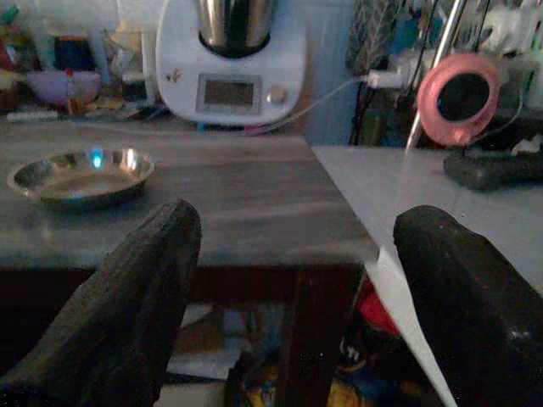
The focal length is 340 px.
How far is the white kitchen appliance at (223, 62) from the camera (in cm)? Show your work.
Actual size ≈ 28.6 cm
Edges: (156, 62), (305, 62)
Size in the image = 305 - 156 = 149 px
Distance = focal length · actual size / size in the image = 340 · 28.6 / 149 = 65.3 cm
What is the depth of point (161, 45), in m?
0.66
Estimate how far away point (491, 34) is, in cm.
68.1
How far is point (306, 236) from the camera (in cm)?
34.0
